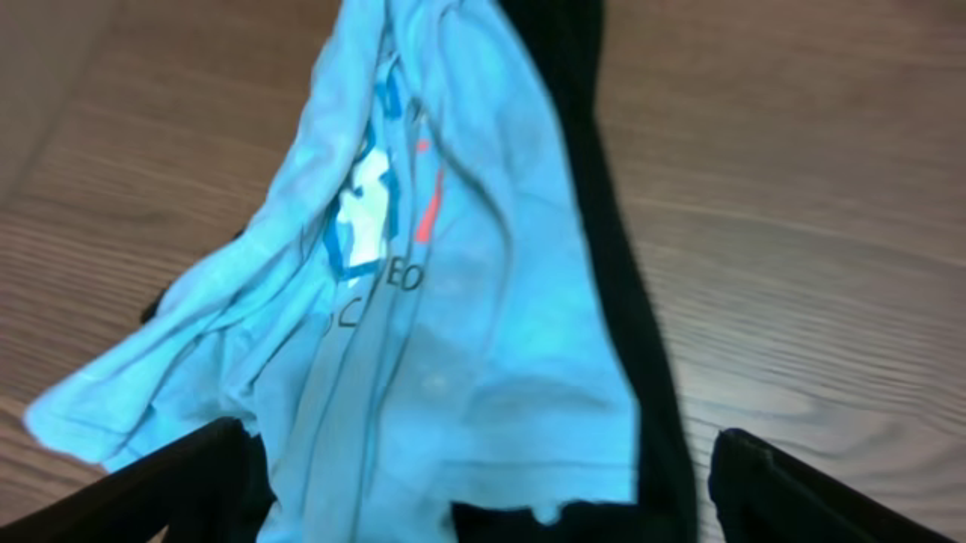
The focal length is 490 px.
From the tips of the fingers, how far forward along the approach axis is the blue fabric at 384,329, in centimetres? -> Around 11.3 cm
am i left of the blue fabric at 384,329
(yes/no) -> No
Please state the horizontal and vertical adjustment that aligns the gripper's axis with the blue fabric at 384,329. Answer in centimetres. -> 4.4 cm left, 4.6 cm down
